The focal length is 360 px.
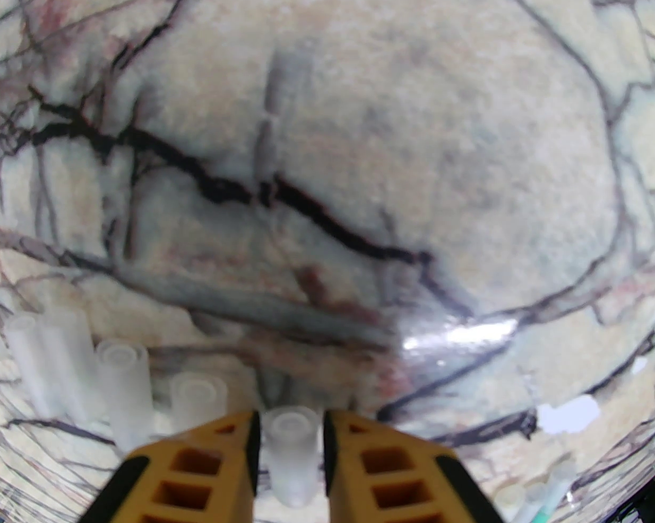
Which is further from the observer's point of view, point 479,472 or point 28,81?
point 479,472

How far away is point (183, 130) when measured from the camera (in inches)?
2.74

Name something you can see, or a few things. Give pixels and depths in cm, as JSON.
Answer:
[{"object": "cap", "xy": [292, 454], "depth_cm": 8.6}]

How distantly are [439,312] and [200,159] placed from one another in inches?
2.66

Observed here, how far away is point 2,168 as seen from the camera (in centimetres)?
6.8

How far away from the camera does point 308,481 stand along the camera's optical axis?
0.092 metres

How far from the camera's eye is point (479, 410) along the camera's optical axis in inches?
3.86

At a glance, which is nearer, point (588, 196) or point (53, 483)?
point (588, 196)

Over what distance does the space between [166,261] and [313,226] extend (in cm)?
3.6

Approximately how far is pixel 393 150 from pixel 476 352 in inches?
2.32

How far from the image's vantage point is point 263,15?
6.2 cm

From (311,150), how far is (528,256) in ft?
0.202

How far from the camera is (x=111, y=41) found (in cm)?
6.1

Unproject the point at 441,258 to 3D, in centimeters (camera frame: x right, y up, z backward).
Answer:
(2.7, 0.0, -8.1)

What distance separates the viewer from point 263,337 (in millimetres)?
86

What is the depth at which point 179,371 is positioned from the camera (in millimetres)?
90

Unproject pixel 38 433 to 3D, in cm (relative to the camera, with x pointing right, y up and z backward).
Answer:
(-13.1, -8.4, -10.4)

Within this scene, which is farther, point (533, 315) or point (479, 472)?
point (479, 472)
